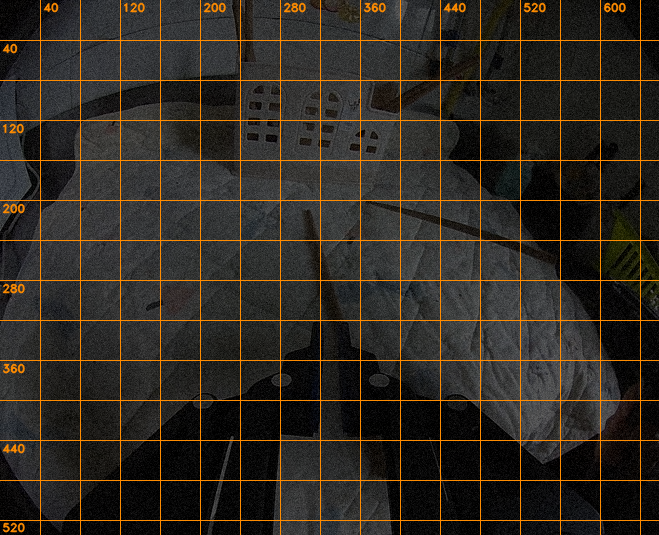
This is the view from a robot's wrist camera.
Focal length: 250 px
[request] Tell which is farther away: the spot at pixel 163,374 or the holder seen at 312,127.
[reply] The holder seen at 312,127.
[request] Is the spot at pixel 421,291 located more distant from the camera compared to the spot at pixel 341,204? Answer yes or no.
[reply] No.
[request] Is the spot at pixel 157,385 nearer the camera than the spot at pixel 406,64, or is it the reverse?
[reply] The spot at pixel 157,385.
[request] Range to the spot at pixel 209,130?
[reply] 13.2 inches.
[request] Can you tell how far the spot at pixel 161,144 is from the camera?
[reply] 12.1 inches.
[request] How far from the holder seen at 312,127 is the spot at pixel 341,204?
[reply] 3.8 inches.
